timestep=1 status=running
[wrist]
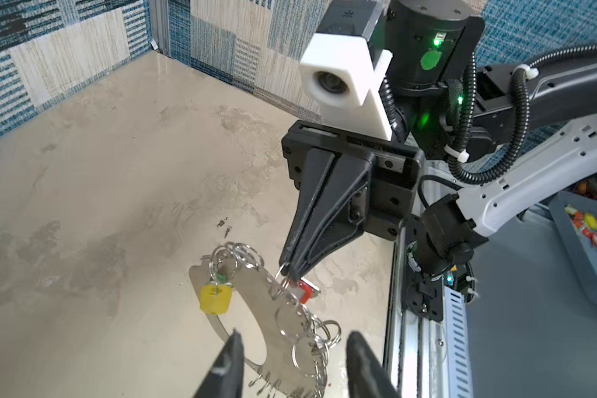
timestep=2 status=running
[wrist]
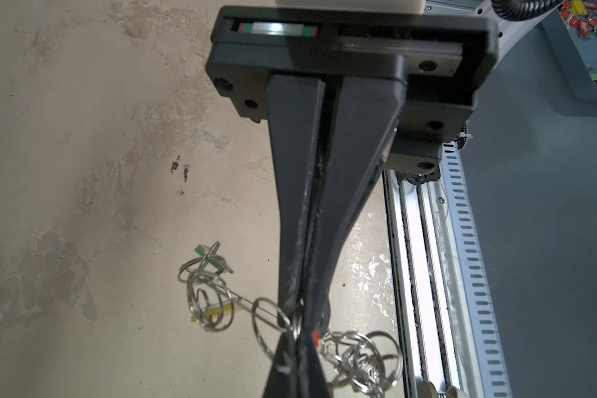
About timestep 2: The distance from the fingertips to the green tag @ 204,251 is 31.0 cm.
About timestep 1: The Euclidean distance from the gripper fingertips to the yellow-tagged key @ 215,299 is 14.0 cm.
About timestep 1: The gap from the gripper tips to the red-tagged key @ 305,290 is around 9.5 cm.
